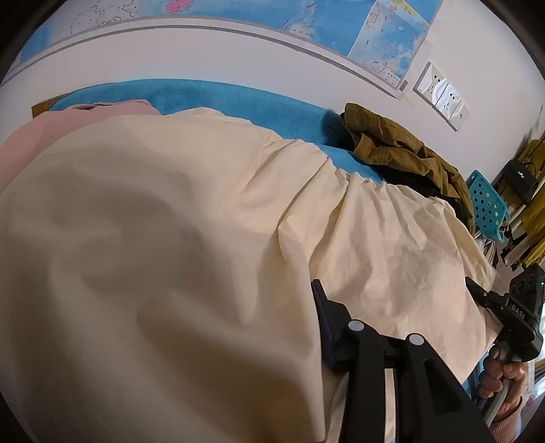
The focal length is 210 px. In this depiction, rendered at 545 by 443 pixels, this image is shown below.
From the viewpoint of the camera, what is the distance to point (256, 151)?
0.155m

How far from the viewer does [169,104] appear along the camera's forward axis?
0.238m

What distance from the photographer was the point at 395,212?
0.184m

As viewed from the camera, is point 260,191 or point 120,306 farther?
point 260,191

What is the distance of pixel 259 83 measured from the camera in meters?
0.262

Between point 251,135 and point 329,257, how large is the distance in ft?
0.378

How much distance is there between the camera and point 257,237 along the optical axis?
0.116m

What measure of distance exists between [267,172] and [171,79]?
0.808ft

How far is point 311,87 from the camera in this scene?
278 mm

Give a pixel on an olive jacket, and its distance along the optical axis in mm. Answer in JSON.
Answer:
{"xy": [402, 153], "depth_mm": 255}

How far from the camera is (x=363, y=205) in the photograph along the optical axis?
170mm

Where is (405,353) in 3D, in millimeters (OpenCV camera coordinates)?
(52, 47, 60)

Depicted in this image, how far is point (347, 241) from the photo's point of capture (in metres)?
0.140

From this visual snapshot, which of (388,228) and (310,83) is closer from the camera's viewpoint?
(388,228)

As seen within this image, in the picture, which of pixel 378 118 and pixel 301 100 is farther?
pixel 301 100

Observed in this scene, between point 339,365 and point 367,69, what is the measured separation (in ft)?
1.328

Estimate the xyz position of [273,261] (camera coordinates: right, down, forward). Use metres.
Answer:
(0.000, 0.014, 0.107)

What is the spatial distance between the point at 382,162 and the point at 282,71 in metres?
0.209
